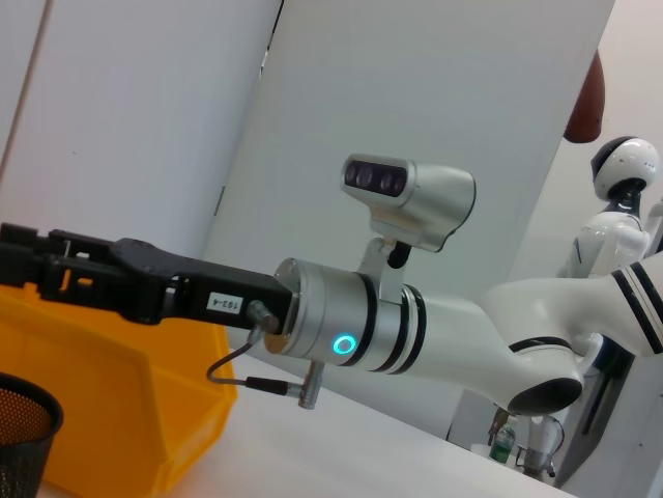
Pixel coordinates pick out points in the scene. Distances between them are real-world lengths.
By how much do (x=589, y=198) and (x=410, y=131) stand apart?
6.223 feet

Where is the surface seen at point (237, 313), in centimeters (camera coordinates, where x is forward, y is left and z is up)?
(36.9, 5.1, -3.6)

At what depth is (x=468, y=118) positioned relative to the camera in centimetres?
80.8

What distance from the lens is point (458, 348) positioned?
43.6 centimetres

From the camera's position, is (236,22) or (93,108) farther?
(236,22)

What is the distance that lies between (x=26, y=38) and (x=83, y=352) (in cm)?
23.9

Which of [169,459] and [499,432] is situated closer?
[169,459]

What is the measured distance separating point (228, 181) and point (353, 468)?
1.460 ft

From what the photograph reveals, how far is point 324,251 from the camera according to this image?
0.853 m

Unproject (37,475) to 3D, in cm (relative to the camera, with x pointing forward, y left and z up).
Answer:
(31.8, 14.3, -11.2)

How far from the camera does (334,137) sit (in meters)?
0.857

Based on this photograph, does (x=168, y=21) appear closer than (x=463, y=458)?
Yes

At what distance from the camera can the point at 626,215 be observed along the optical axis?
186.2 centimetres

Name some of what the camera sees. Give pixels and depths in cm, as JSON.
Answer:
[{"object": "holder", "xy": [26, 416], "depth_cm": 34.6}]

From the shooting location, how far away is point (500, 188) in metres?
0.795

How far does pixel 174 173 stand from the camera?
29.40 inches

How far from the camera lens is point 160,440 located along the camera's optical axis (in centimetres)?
40.7

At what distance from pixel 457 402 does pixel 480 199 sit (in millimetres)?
260
